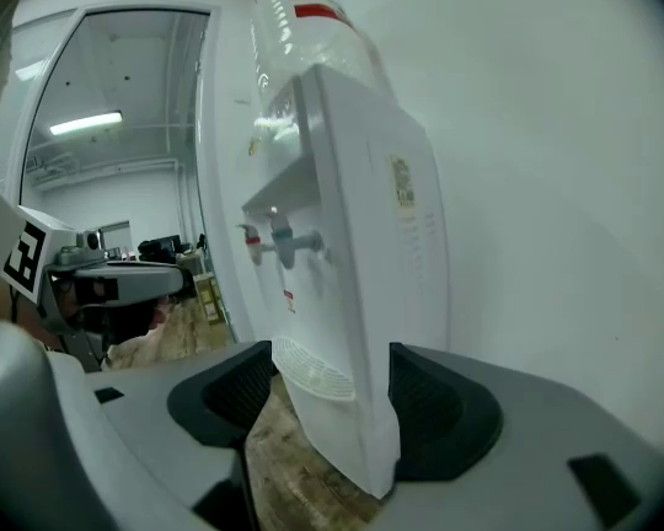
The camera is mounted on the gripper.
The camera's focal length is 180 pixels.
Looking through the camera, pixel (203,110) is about 1.9 feet away.
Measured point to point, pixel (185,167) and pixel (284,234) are 16.1 feet apart.
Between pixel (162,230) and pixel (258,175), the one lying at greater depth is pixel (162,230).
